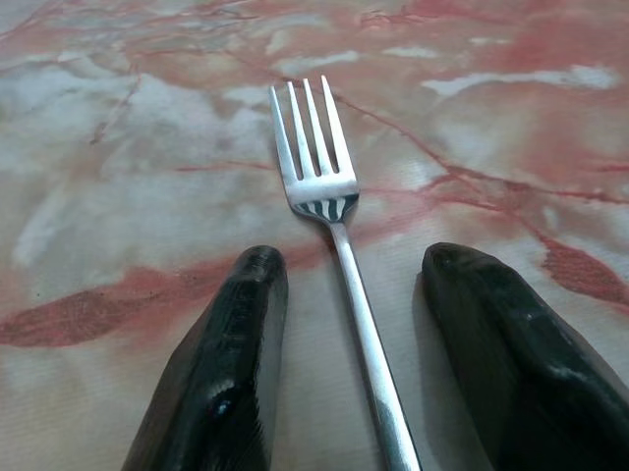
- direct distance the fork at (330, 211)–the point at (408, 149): 3.9 cm
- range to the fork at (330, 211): 11.8 cm
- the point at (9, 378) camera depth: 9.5 cm
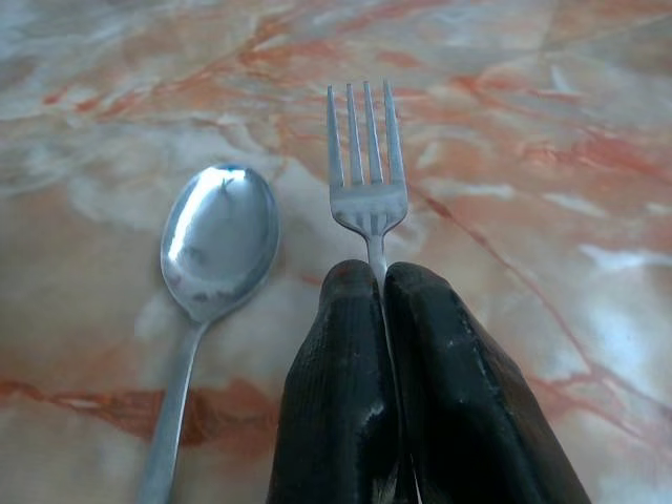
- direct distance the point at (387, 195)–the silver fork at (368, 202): 0.7 cm
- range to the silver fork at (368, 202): 12.8 cm
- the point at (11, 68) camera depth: 23.9 cm
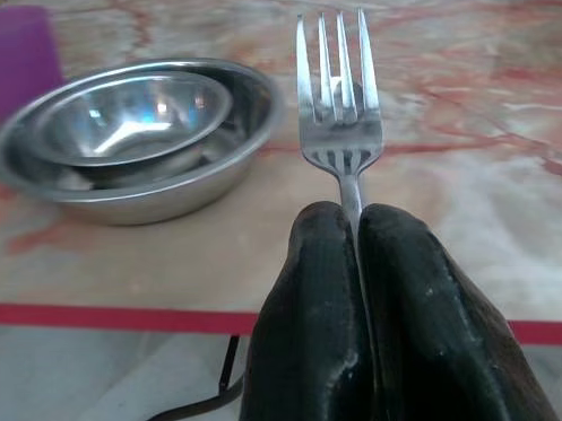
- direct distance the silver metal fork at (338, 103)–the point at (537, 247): 14.3 cm
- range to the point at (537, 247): 21.3 cm
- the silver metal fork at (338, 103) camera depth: 13.3 cm
